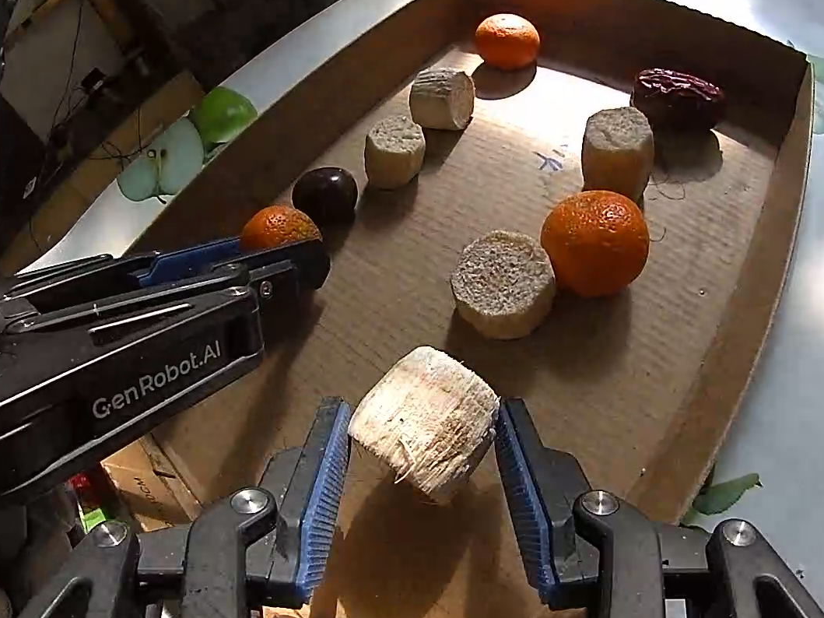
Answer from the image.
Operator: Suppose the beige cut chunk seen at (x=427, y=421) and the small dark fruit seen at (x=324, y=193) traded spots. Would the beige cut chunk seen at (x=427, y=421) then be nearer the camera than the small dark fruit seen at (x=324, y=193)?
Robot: no
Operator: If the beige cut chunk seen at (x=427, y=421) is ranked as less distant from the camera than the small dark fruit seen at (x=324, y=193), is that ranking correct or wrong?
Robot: correct
